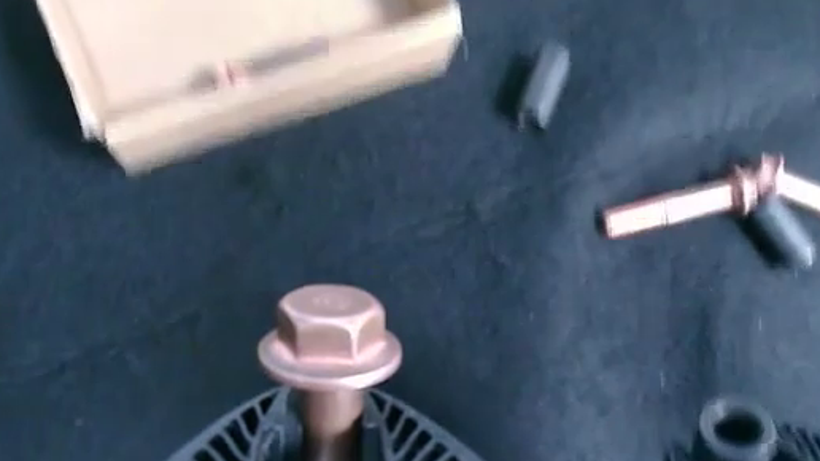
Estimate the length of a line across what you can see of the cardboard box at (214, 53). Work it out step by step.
Real size ≈ 16.3 cm
Endpoints: (56, 53), (452, 53)
Apparent size = 452 - 56 = 396 px
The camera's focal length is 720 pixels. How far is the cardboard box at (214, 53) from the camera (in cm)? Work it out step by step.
Depth = focal length × real size / apparent size = 720 × 16.3 / 396 = 29.6 cm
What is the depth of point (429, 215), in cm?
32.3
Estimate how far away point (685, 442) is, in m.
0.319
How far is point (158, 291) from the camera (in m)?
0.303
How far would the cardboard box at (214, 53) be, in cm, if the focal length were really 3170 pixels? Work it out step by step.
Depth = focal length × real size / apparent size = 3170 × 16.3 / 396 = 130.5 cm
